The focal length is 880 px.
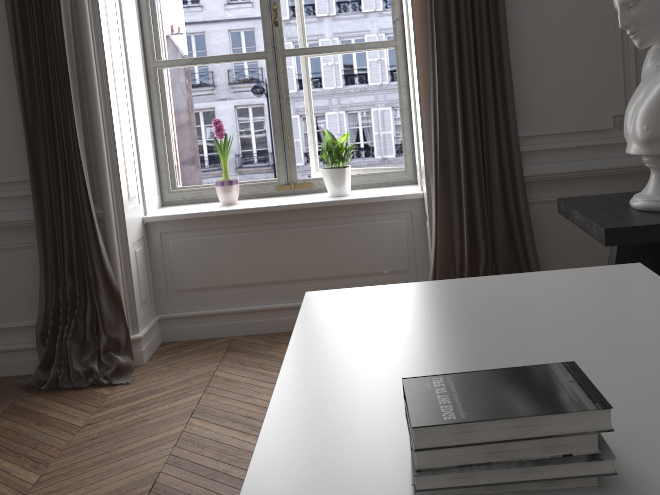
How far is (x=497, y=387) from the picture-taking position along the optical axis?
1.24 metres

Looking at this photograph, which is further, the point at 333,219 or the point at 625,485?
the point at 333,219

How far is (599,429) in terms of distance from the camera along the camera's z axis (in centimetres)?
114

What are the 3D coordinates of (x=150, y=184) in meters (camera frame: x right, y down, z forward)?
(-0.97, -0.34, 4.84)

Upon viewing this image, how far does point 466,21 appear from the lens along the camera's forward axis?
13.0 ft

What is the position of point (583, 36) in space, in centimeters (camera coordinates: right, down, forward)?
(121, -101, 411)

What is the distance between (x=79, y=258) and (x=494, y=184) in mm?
2006

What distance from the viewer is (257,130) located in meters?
7.79

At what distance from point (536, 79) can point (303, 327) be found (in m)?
2.56

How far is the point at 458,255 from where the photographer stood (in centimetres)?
416

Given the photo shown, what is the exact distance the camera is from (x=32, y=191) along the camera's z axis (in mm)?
4262

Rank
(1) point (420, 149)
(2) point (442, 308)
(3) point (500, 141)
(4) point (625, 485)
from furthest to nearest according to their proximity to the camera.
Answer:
1. (1) point (420, 149)
2. (3) point (500, 141)
3. (2) point (442, 308)
4. (4) point (625, 485)

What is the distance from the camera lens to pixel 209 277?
4.78 m

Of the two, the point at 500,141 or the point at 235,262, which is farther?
the point at 235,262

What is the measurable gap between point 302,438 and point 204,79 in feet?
21.6

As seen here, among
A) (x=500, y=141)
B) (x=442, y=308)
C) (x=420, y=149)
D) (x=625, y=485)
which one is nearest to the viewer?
(x=625, y=485)

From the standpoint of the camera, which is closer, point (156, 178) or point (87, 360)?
point (87, 360)

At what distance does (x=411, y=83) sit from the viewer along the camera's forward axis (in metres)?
4.56

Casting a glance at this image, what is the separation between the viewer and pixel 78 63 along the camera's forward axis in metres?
4.25

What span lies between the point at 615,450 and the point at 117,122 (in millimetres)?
3549

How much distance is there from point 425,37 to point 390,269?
1.30 meters

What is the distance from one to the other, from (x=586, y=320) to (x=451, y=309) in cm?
33

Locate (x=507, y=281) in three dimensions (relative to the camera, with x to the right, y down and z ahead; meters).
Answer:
(0.46, 0.09, 2.27)
